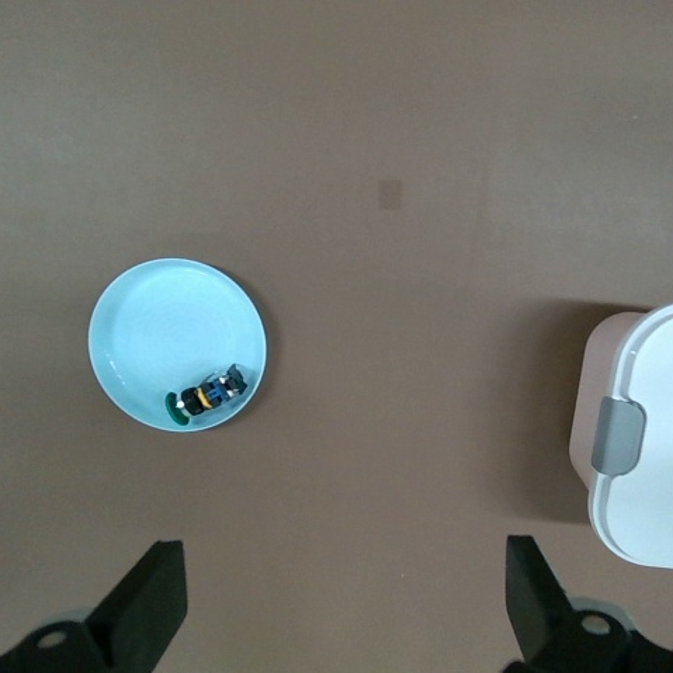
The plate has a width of 18.7 centimetres.
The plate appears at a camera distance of 57.8 centimetres.
